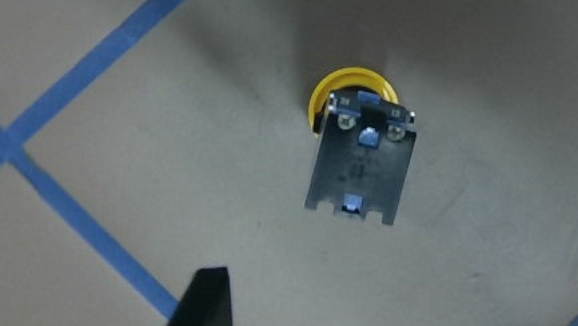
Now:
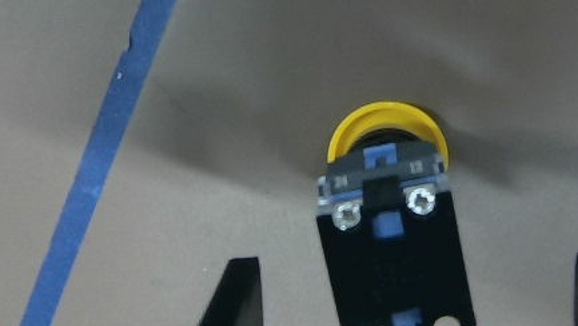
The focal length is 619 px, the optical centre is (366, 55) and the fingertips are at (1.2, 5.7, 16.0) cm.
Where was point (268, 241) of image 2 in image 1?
[240, 133]
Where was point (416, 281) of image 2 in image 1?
[370, 180]
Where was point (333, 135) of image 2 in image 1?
[324, 77]
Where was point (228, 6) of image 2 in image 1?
out of view
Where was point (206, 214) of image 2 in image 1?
[203, 94]
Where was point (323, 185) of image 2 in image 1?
[333, 98]
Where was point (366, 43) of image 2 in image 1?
[376, 24]
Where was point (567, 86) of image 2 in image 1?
[496, 116]
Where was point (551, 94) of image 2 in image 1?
[483, 116]
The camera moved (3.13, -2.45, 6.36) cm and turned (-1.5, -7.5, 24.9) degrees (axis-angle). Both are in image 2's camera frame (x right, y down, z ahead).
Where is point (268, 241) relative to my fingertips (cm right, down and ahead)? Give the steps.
Same point in image 1: (240, 133)
Lens distortion: small
Without the rotation = (240, 133) rotated by (1.5, 7.5, -24.9) degrees = (361, 144)
Disparity in y = 144 - 241 = -97 px
Pixels from centre = 144 - 55 = 89 px
Depth = (focal length · move down - pixels from centre · move ahead) / disparity = (619 · (-2.45) - 89 · 6.36) / (-97) = (-1516.55 - 566.04) / (-97) = -2082.59 / (-97) = 21.5 cm
Right of the camera = (x - centre x) · depth / focal length = (268 - 366) · 21.5 / 619 = -3.4 cm
Down from the camera = (y - centre y) · depth / focal length = (241 - 55) · 21.5 / 619 = 6.5 cm
From the fingertips = (right, down, depth) - fingertips = (-3.4, 6.5, 21.5) - (1.2, 5.7, 16.0) = (-4.6, 0.8, 5.5) cm
Would closing now pinch that exact spot? no
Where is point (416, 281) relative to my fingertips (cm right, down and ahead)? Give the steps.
Same point in image 1: (370, 180)
Lens distortion: small
Without the rotation = (370, 180) rotated by (1.5, 7.5, -24.9) degrees = (498, 135)
Disparity in y = 135 - 281 = -146 px
Pixels from centre = 135 - 55 = 80 px
Depth = (focal length · move down - pixels from centre · move ahead) / disparity = (619 · (-2.45) - 80 · 6.36) / (-146) = (-1516.55 - 508.8) / (-146) = -2025.35 / (-146) = 13.9 cm
Right of the camera = (x - centre x) · depth / focal length = (416 - 366) · 13.9 / 619 = 1.1 cm
Down from the camera = (y - centre y) · depth / focal length = (281 - 55) · 13.9 / 619 = 5.1 cm
From the fingertips = (right, down, depth) - fingertips = (1.1, 5.1, 13.9) - (1.2, 5.7, 16.0) = (-0.1, -0.6, -2.1) cm
Would closing now pinch that exact spot? yes
